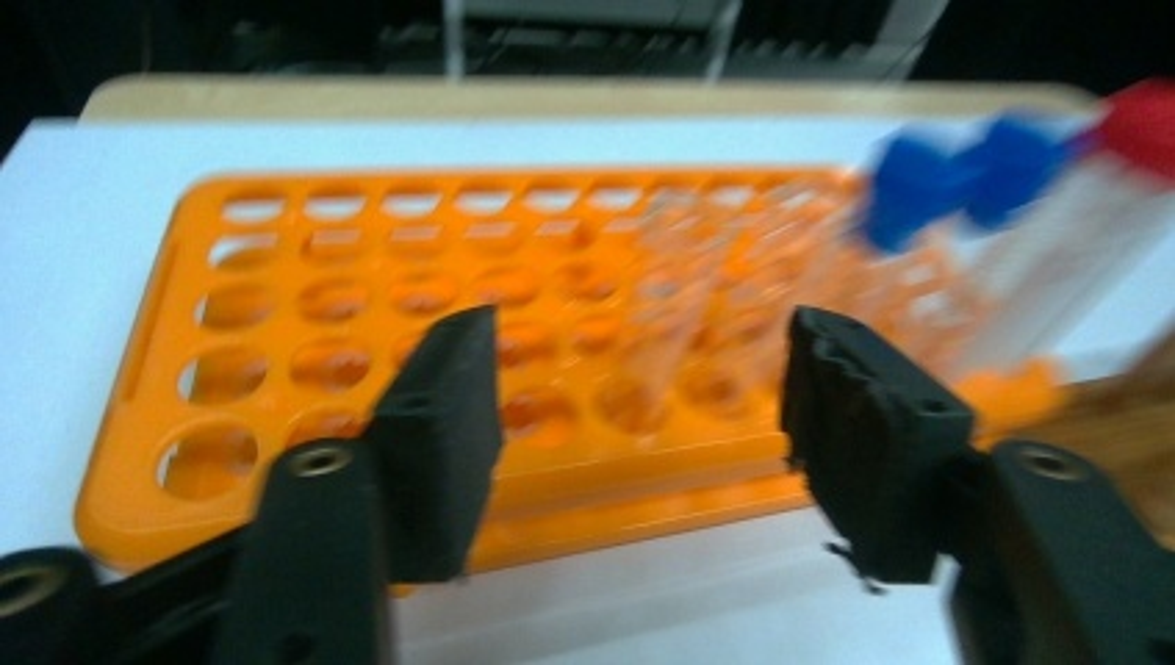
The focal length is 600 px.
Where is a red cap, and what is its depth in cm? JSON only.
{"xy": [1137, 131], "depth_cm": 11.0}
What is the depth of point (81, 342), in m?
0.190
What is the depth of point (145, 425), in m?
0.122
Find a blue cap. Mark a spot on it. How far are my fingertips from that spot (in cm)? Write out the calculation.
Where the fingertips would meet: at (642, 368), depth: about 11.2 cm
Blue cap: at (918, 187), depth: about 10.2 cm
Ahead = object depth - fingertip depth = 10.2 - 11.2 = -1.0 cm
Right of the fingertips: about 4.6 cm
Down from the fingertips: about -3.2 cm
Distance = sqrt(ahead^2 + right^2 + down^2) = sqrt((-1.0)^2 + 4.6^2 + (-3.2)^2) = 5.7 cm
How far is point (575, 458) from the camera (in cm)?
13.2
